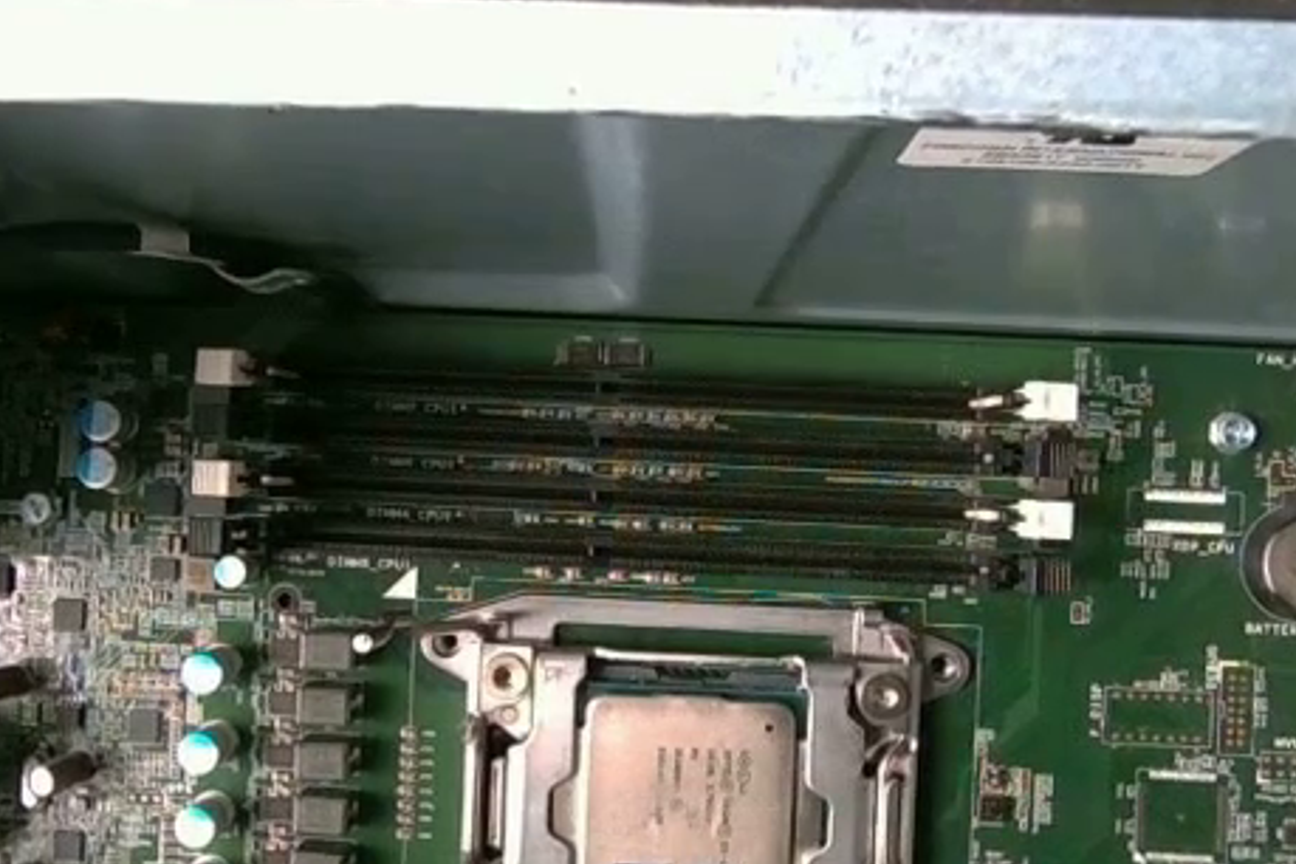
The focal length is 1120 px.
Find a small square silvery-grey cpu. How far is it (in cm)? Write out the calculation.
Pixel: (687, 786)
Opposite edges: (578, 806), (792, 814)
Size in the image = √((792 − 578)² + (814 − 806)²) = 214 px
Physical size ≈ 3.9 cm
Distance = focal length × physical size / size in the image = 1120 × 3.9 / 214 = 20.4 cm
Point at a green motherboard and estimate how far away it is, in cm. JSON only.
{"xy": [1164, 574], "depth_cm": 20.9}
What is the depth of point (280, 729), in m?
0.215
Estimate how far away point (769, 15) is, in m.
0.065
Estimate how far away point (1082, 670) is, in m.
0.209
